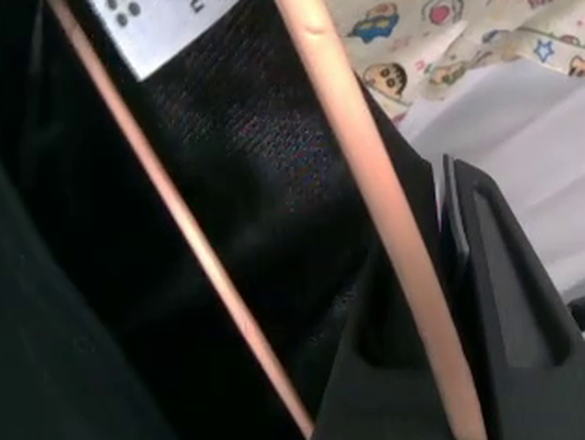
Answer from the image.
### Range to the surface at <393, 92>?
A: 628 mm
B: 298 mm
A

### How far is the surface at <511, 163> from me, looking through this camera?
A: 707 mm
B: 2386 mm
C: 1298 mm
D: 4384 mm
C

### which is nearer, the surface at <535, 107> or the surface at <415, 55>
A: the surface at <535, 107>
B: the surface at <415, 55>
B

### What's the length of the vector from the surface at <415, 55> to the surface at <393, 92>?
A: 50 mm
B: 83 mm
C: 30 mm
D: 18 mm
A

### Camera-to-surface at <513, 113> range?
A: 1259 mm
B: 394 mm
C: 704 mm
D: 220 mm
A

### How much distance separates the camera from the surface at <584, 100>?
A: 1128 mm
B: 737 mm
A

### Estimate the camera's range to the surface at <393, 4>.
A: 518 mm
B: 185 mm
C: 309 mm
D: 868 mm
A

